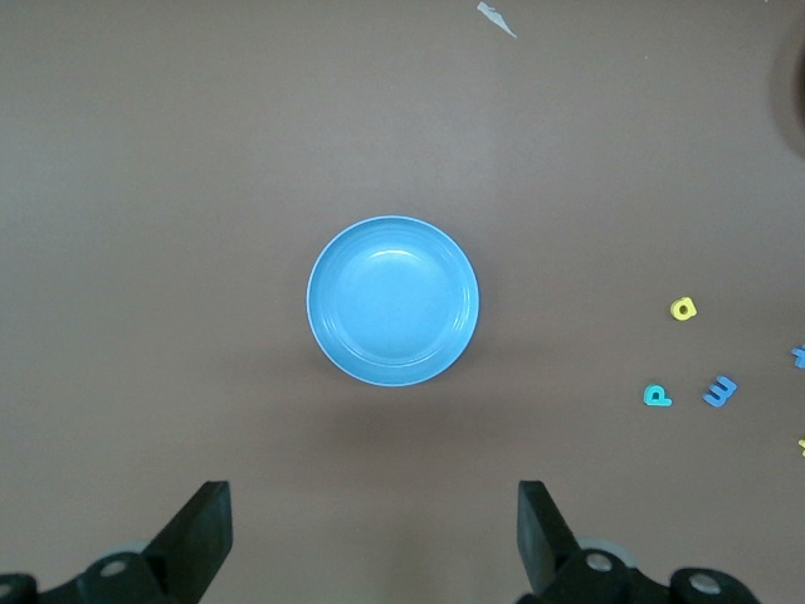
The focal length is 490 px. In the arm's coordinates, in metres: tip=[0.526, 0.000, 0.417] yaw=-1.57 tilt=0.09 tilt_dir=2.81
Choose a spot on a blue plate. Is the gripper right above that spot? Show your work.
Blue plate: at (393, 288)
Spot straight below the gripper: (408, 299)
Offset right in the image ~ -0.018 m
Offset up in the image ~ 0.013 m
Image right, in the arm's axes = (cos(yaw), sin(yaw)) = (cos(-1.57), sin(-1.57)) = (0.001, -1.000)
Image up, in the arm's axes = (-sin(yaw), cos(yaw)) = (1.000, 0.001)
Move = offset right * image right + offset up * image up = -0.018 * (0.001, -1.000) + 0.013 * (1.000, 0.001) = (0.013, 0.018) m
Goal = tip + move = (0.526, 0.000) + (0.013, 0.018) = (0.539, 0.018) m
Distance to move = sqrt(0.013**2 + 0.018**2) = 0.022 m
Lined up (within 0.02 m)? 0.022 >= 0.02, so no
